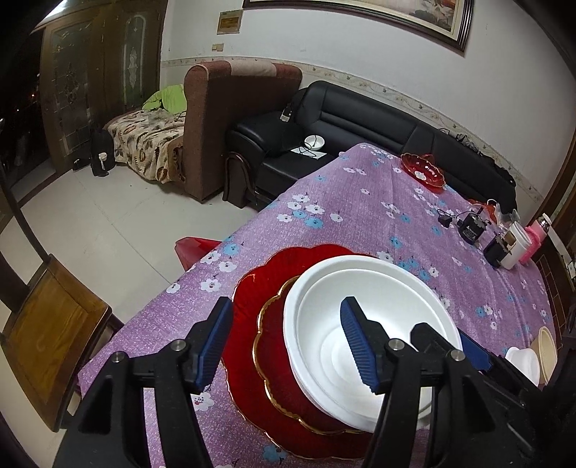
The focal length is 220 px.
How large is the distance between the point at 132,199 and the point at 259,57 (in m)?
1.667

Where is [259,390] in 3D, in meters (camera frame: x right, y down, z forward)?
(-0.020, 0.108, 0.135)

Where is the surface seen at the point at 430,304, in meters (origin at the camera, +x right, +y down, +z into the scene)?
(0.132, 0.057, 0.169)

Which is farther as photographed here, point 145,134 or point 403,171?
point 145,134

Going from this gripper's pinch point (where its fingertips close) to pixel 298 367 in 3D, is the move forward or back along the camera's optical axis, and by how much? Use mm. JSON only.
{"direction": "back", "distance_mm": 24}

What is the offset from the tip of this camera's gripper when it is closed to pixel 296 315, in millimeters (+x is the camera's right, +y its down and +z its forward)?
(6, 11, 3)

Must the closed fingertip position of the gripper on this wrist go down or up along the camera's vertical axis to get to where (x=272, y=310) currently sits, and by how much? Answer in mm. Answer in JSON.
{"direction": "down", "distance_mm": 25}

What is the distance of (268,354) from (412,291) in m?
0.139

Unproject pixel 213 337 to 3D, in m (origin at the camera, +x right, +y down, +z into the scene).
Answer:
(-0.031, 0.040, 0.083)

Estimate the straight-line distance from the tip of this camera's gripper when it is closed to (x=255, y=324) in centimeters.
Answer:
6.2

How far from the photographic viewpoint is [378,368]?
66 mm

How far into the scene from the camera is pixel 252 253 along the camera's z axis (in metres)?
0.255

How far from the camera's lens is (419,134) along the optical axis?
115.0 centimetres

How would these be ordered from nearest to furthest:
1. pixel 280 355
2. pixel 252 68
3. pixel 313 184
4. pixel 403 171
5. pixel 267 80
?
pixel 280 355
pixel 313 184
pixel 403 171
pixel 252 68
pixel 267 80

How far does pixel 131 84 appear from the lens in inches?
67.24

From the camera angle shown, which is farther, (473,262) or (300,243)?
(473,262)

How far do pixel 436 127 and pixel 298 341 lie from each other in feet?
5.949

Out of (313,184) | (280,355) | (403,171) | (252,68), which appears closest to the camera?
(280,355)

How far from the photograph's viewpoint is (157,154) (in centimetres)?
127.3

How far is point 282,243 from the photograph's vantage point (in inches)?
10.75

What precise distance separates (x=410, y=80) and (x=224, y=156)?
1.468 m

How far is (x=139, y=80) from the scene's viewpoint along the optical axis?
5.814ft

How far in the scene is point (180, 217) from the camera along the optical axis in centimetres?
132.1

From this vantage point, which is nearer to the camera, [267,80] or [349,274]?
[349,274]

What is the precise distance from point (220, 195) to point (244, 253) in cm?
140.7

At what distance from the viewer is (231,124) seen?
1183 mm

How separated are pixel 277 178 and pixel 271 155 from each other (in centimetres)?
15.9
